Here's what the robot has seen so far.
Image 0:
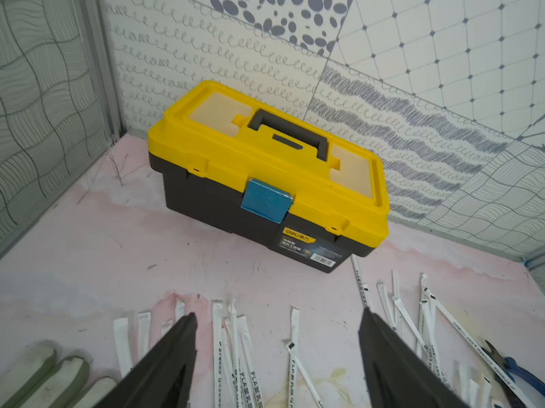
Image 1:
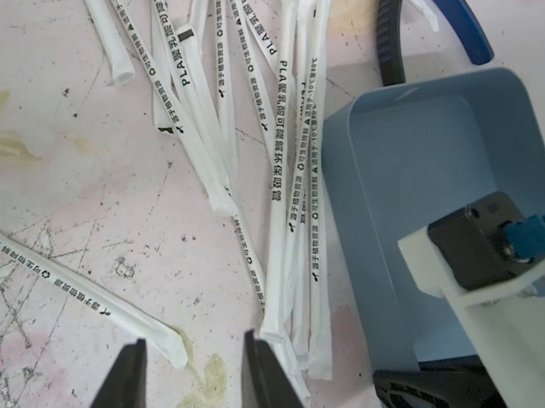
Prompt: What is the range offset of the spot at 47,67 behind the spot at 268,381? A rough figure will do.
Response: 12 cm

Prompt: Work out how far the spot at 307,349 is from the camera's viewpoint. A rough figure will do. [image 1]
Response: 27 cm

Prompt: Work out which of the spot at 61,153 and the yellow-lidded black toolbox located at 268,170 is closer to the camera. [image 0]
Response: The yellow-lidded black toolbox located at 268,170

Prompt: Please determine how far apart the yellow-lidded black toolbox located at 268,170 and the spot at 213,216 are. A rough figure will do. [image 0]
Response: 15 cm

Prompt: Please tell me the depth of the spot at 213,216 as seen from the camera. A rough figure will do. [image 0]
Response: 41 cm

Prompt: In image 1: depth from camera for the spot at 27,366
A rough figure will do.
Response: 19 cm

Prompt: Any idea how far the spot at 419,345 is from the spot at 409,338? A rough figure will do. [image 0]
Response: 2 cm

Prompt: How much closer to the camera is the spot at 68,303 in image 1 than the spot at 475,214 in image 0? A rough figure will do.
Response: 35 cm

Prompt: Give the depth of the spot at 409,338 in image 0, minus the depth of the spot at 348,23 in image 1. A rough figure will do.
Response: 8 cm

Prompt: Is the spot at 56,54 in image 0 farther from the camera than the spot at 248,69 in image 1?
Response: Yes

